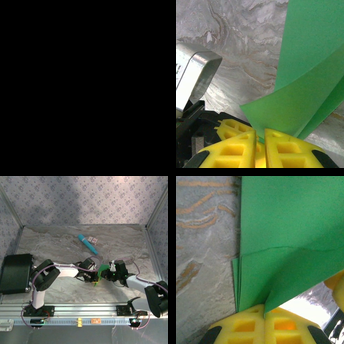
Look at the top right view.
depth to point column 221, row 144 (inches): 2.8
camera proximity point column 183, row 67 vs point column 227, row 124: point column 183, row 67
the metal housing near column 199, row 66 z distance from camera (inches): 3.2
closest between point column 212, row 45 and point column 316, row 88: point column 316, row 88
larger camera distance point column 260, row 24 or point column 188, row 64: point column 260, row 24
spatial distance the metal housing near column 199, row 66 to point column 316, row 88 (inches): 2.7
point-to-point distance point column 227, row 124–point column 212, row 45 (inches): 5.8
